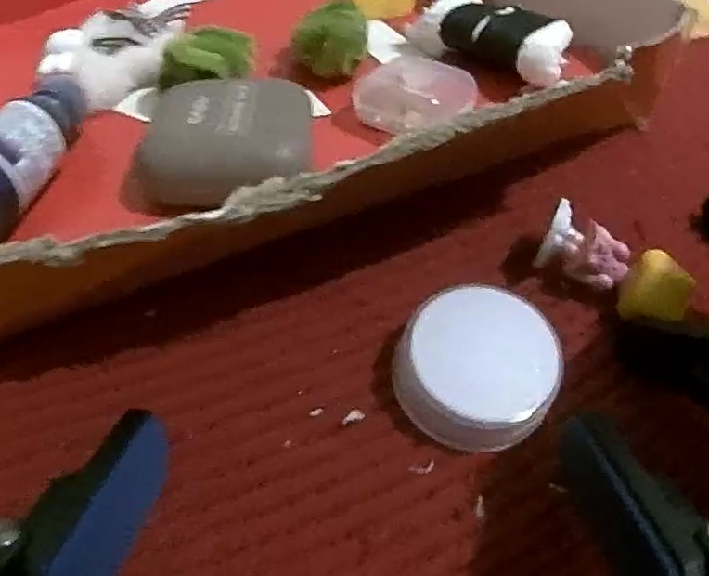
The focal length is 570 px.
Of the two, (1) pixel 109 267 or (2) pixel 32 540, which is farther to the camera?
(1) pixel 109 267

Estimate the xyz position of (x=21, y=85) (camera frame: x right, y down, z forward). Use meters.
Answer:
(-0.142, -0.084, 0.201)

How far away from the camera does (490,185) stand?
0.182 m

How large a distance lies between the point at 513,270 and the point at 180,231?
0.317 ft

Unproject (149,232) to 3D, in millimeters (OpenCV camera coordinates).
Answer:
(-39, -10, 103)

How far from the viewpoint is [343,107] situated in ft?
0.646

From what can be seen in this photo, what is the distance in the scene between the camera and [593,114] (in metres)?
0.169

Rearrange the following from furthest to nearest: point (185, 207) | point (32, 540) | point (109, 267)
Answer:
point (185, 207)
point (109, 267)
point (32, 540)

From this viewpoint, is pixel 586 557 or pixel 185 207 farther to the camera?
pixel 185 207

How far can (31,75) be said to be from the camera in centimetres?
20.6

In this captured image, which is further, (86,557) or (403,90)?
(403,90)

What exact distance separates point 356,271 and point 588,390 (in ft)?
0.231

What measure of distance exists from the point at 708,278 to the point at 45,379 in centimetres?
20.3

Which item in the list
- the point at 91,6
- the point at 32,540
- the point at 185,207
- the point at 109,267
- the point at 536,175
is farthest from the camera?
the point at 91,6

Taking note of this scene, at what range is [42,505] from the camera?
0.244 feet

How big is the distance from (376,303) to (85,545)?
0.097m

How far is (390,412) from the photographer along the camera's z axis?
132 mm

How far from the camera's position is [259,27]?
235mm

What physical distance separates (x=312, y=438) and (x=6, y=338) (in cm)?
8.7

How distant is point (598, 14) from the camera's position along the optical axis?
0.707 feet

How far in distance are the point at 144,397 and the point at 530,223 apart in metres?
0.124

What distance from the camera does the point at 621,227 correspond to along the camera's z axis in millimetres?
176

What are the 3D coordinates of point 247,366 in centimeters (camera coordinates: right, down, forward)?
(-2.6, 1.9, 13.7)
